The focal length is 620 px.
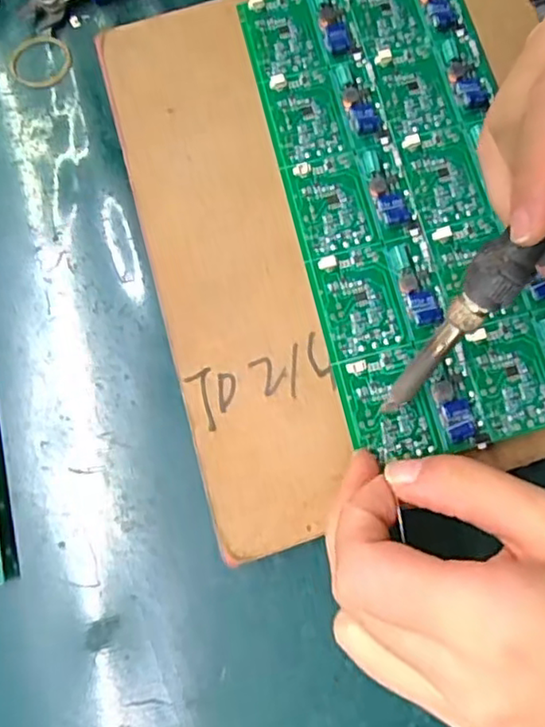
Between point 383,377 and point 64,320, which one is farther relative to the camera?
point 64,320

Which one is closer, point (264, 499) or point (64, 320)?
point (264, 499)

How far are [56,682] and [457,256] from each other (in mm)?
236

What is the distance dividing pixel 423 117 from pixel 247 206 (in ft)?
0.297

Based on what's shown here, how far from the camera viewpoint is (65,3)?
12.50 inches

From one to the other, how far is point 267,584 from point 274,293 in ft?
0.398

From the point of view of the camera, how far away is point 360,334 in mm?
255

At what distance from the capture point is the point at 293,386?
26.8cm

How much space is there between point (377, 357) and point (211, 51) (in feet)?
0.571

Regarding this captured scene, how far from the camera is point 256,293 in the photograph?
27.2 centimetres

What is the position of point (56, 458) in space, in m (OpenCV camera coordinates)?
(-0.093, 0.039, 0.288)

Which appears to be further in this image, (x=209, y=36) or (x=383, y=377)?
(x=209, y=36)

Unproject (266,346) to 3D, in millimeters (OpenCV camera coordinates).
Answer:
(-1, -9, 270)

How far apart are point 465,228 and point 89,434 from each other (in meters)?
0.187

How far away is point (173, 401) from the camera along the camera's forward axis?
0.289 metres

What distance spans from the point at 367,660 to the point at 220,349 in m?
0.128

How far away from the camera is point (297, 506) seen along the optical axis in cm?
26.0

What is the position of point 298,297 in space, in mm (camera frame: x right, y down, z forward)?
(12, -30, 270)

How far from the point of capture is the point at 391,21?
27.3 centimetres

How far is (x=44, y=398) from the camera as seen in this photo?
0.960ft

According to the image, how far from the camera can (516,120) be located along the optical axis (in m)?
0.184
